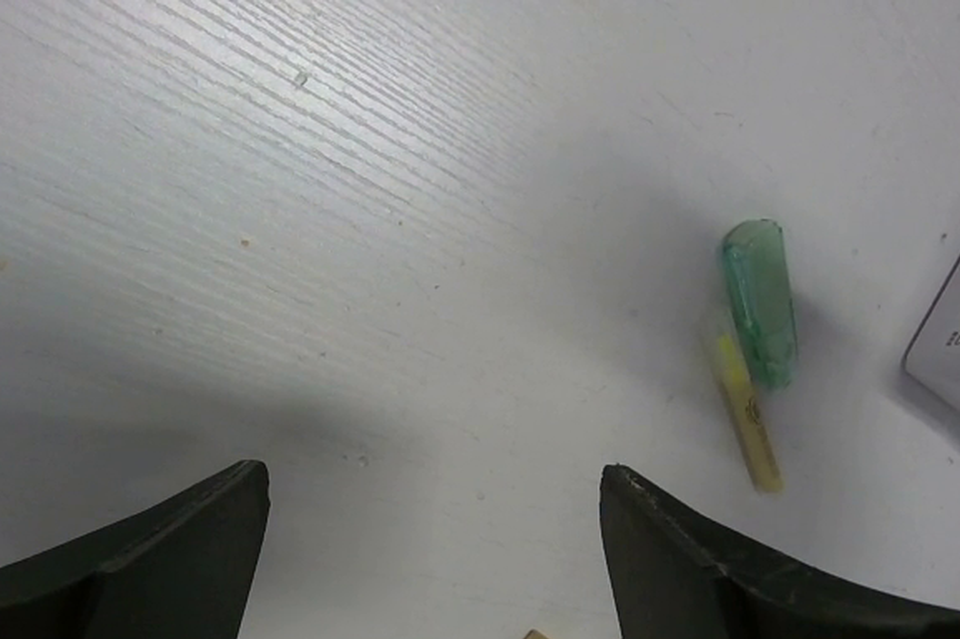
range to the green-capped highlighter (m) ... 0.27
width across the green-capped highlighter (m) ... 0.03
